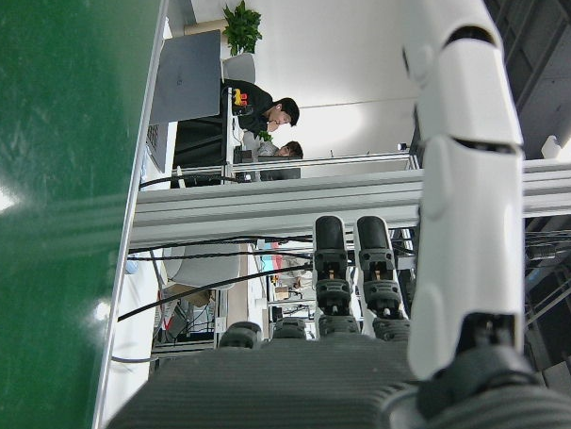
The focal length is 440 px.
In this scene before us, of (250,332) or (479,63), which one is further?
(250,332)

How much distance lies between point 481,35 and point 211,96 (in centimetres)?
108.5

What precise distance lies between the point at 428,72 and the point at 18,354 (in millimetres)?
198

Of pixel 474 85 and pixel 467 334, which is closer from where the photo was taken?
pixel 467 334

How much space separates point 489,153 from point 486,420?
50 millimetres

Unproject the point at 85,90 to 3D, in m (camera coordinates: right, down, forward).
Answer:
(-0.124, -0.077, 0.273)

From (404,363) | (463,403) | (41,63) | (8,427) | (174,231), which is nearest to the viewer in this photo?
(463,403)

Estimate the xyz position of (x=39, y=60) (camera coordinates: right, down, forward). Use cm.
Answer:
(-12.4, -7.8, 22.2)

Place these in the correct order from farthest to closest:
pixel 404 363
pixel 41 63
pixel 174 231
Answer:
pixel 174 231, pixel 41 63, pixel 404 363

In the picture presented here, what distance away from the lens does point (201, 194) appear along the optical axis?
0.511 metres

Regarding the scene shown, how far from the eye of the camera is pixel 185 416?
0.073m

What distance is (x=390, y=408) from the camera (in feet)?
0.244

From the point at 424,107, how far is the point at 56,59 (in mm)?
218

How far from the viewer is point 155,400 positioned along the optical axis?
77mm

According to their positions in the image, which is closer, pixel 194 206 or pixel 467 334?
pixel 467 334

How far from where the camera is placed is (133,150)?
1.165ft

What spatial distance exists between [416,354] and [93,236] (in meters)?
0.241

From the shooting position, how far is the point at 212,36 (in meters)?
1.233

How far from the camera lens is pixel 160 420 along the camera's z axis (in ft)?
0.237

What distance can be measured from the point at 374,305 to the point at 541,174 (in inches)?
15.17

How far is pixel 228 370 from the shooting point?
86 mm

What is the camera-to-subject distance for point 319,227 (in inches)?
10.17

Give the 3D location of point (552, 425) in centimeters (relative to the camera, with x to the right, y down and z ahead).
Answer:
(4.4, 3.4, 7.0)
